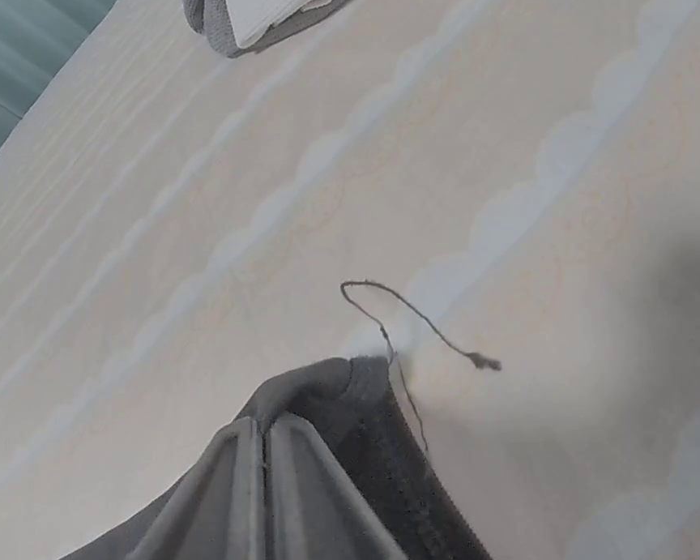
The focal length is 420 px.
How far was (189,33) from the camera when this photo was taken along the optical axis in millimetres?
334

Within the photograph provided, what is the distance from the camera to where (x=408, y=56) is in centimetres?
16.5

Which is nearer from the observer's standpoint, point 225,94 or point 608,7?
point 608,7

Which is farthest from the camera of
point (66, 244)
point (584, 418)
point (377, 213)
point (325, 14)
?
point (66, 244)

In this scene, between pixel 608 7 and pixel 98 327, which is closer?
pixel 608 7

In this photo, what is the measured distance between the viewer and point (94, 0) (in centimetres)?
101.3

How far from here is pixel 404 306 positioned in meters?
0.13

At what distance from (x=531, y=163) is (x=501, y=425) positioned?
7.4 centimetres

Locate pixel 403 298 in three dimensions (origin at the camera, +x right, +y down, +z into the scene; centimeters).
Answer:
(1.6, 0.6, 12.9)

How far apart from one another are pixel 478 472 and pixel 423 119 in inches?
4.55

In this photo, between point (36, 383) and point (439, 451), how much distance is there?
0.26 m

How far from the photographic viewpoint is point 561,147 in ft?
0.39

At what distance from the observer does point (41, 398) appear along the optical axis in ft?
0.71

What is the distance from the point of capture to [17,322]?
0.28 meters

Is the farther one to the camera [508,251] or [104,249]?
[104,249]

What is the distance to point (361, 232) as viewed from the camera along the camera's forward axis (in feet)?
0.48

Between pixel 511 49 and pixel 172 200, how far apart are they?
185 millimetres

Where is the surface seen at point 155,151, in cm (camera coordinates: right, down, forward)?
(-13.2, -8.6, 25.8)

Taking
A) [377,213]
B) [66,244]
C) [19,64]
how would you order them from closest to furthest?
[377,213] → [66,244] → [19,64]

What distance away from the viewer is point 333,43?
198 mm

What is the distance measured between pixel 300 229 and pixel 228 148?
0.08m

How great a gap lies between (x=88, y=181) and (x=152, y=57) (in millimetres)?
168

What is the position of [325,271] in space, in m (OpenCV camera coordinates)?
(-0.008, -0.003, 0.147)
